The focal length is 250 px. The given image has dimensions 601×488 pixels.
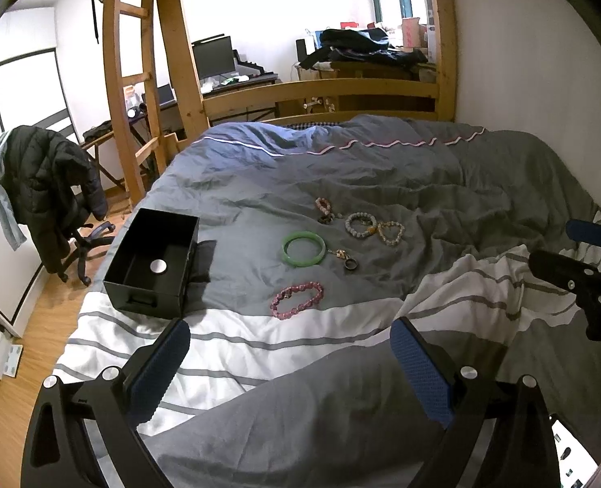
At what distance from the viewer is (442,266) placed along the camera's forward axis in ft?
1.081

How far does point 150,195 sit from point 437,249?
1.912ft

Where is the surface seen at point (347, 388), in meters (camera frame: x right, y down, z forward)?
(0.043, 0.128, 0.193)

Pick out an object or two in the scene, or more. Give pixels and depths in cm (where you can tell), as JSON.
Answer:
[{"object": "open black box", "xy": [151, 264], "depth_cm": 37.9}, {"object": "pink bead bracelet", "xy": [297, 294]}, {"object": "dark ring", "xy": [351, 264]}, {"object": "wall", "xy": [537, 85]}, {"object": "dark jacket", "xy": [51, 186]}, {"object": "grey bead bracelet", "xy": [360, 225]}]

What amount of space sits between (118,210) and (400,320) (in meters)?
2.335

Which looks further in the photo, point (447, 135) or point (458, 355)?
point (447, 135)

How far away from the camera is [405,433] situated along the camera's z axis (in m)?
0.160

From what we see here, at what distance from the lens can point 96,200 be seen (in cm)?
109.1

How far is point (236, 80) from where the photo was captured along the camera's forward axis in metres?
1.449

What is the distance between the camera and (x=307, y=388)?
19.5 centimetres

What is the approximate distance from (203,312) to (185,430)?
0.195 meters

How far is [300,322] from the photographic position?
0.313m

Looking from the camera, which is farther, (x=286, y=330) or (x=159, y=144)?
(x=159, y=144)

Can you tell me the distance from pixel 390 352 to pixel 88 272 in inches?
70.61

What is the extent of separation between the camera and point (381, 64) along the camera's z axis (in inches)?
32.02

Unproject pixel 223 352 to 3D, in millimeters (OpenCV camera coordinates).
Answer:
(-95, 135, 281)

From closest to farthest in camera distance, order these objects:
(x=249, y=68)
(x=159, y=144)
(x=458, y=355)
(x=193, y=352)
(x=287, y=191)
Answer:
(x=458, y=355)
(x=193, y=352)
(x=287, y=191)
(x=159, y=144)
(x=249, y=68)

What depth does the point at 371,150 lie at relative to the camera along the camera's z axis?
2.024 feet
